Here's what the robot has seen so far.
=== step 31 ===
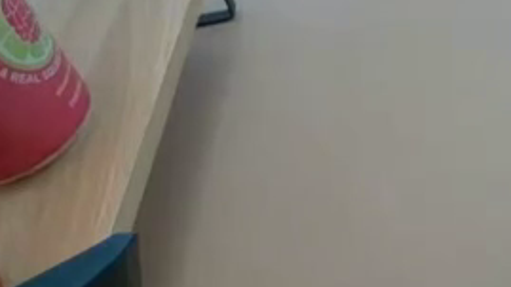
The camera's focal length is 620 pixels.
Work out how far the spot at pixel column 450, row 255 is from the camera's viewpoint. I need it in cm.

around 22.8 cm

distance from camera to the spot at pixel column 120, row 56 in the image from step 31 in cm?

around 31.5 cm

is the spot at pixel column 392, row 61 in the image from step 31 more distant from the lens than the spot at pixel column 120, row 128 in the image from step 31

yes

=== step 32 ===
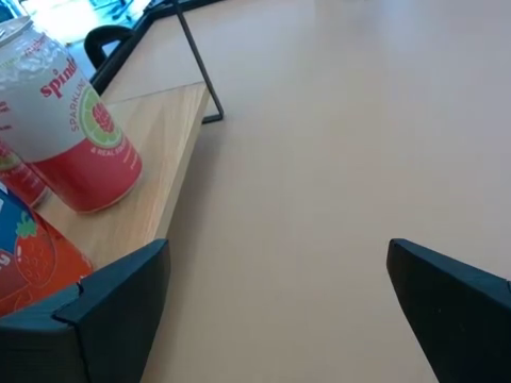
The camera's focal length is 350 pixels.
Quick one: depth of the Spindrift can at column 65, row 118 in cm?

around 20.6 cm

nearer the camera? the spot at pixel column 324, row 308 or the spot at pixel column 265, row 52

the spot at pixel column 324, row 308

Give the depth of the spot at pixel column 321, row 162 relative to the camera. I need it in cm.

around 30.0 cm

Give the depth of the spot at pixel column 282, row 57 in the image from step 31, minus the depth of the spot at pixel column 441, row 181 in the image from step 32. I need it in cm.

10.0 cm

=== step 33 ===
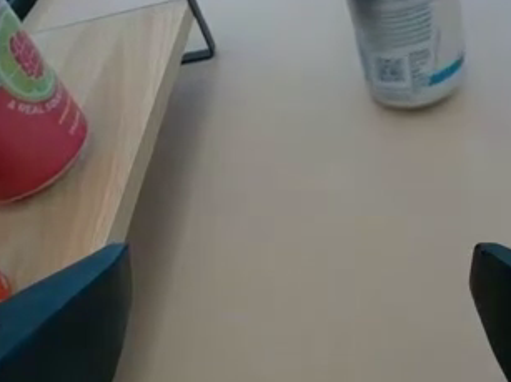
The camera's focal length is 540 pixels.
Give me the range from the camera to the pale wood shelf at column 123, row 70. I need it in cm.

around 32.0 cm

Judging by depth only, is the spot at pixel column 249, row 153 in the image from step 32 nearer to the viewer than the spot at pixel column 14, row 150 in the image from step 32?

no

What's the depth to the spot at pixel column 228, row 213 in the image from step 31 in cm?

around 28.0 cm

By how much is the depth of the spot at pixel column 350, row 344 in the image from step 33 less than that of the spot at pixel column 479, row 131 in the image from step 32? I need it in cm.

5.7 cm

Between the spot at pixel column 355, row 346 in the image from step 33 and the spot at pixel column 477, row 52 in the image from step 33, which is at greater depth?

the spot at pixel column 477, row 52 in the image from step 33

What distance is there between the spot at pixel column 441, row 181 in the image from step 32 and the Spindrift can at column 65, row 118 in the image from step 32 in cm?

around 25.7 cm

